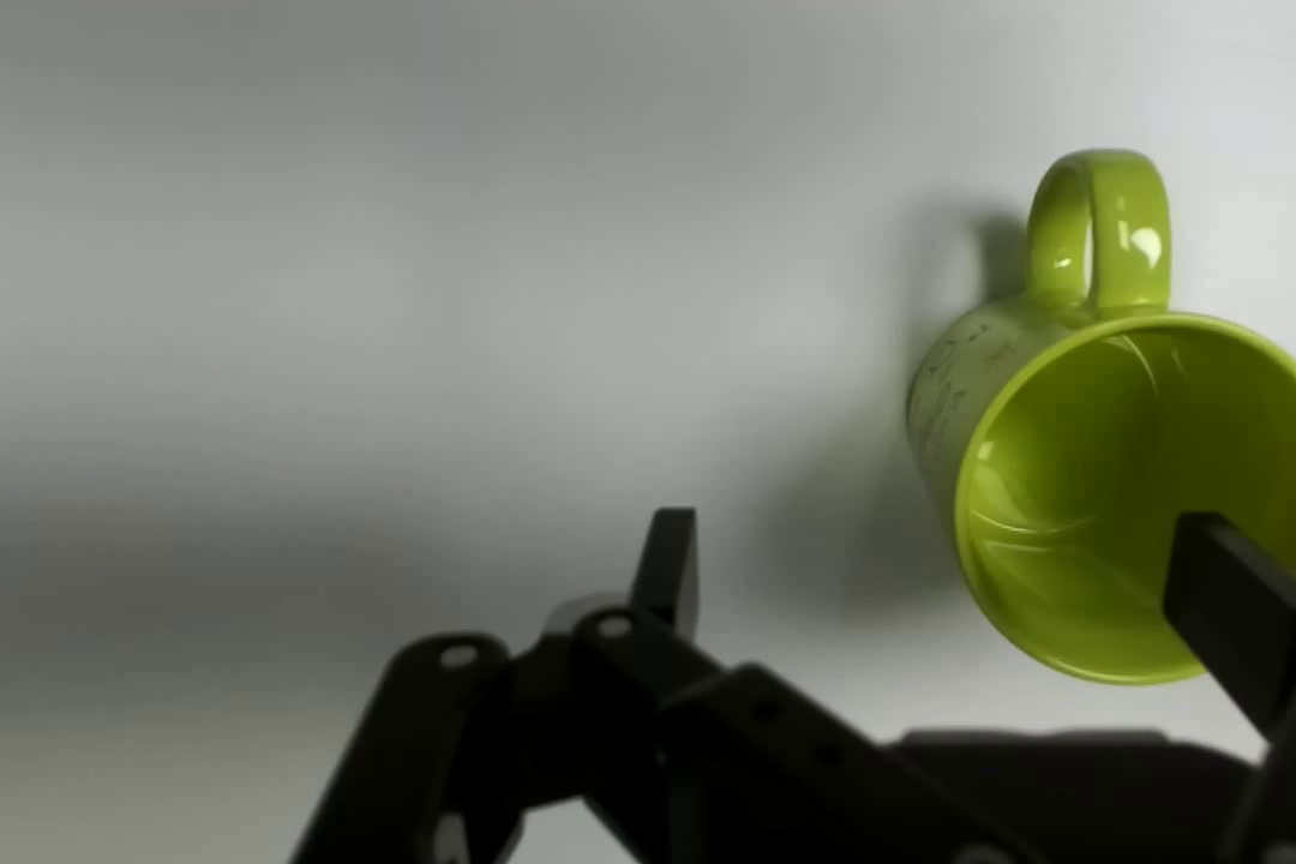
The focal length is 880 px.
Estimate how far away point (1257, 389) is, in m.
0.21
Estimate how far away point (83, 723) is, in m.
0.32
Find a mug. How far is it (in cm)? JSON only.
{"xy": [1111, 412], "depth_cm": 27.8}
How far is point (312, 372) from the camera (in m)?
0.29
